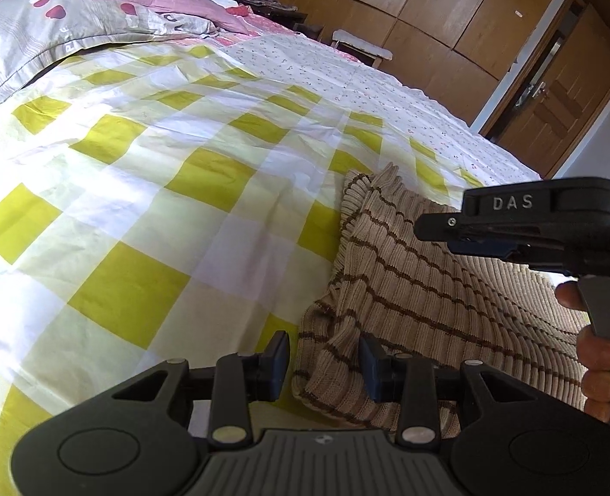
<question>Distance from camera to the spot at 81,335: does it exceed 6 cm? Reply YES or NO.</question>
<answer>YES.</answer>
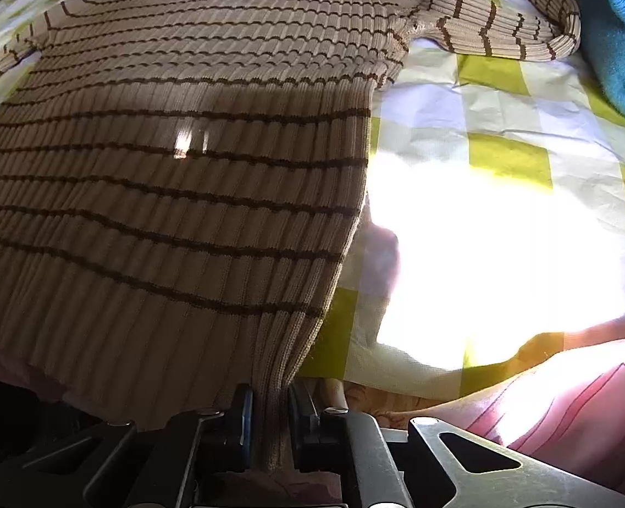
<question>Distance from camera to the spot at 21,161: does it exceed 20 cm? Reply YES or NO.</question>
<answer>YES.</answer>
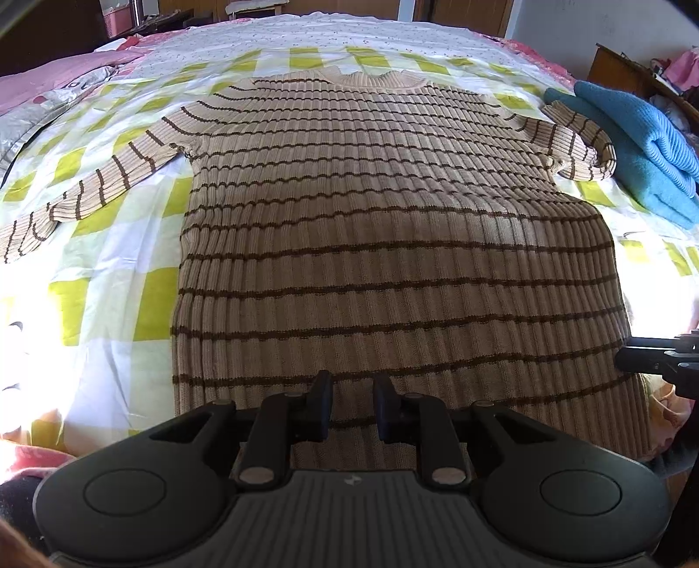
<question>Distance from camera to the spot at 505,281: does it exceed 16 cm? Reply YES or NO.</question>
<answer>YES.</answer>
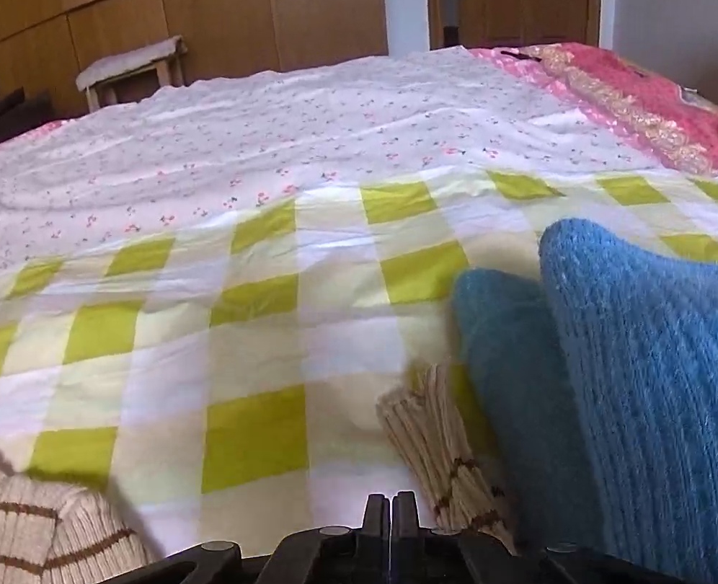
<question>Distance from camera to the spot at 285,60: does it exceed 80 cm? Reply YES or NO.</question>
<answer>YES.</answer>
